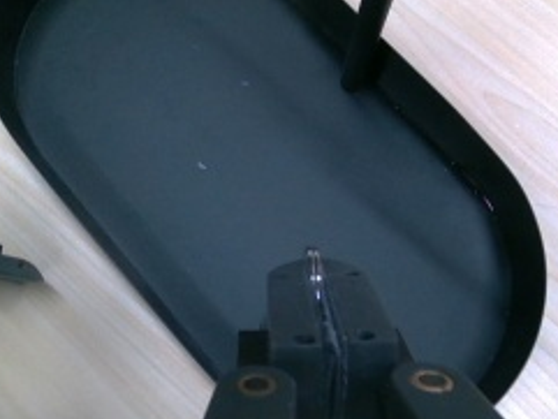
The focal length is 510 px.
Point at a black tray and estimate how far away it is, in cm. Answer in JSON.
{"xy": [223, 163], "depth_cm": 24.7}
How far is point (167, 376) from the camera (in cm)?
23.3
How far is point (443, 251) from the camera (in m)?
0.239
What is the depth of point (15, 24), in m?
0.255
